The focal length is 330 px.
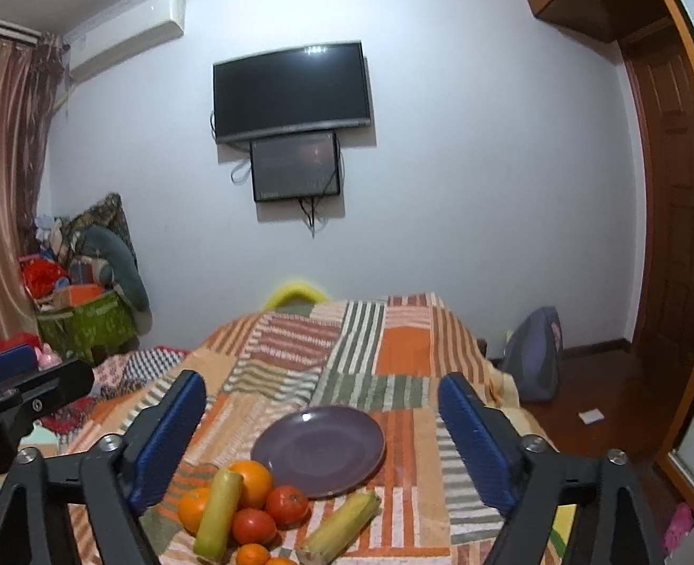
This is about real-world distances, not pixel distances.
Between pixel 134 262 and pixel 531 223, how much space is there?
7.051 feet

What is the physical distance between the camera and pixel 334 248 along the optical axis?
154.1cm

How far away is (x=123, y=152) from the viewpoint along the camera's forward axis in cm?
142.7

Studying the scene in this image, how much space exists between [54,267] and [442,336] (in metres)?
1.87

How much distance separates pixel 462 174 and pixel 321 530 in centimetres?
152.3

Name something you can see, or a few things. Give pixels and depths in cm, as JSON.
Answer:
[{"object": "bag", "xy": [536, 359], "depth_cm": 132.1}, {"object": "purple plate", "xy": [319, 451], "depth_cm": 43.2}]

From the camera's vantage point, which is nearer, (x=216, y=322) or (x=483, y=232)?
(x=483, y=232)

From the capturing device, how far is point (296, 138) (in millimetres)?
1346

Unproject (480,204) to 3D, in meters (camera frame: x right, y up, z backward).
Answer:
(0.657, 0.377, -1.473)

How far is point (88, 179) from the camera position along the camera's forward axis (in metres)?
1.46

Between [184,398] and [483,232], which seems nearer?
[184,398]

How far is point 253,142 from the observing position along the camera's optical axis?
4.455 ft

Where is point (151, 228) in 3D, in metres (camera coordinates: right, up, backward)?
(-1.050, 0.302, -1.524)

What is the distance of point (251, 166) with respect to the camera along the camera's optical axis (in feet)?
4.55

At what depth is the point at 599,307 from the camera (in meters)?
1.59

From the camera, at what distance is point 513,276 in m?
1.55

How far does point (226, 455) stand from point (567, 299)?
1.86 metres

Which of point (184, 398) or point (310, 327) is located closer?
point (184, 398)
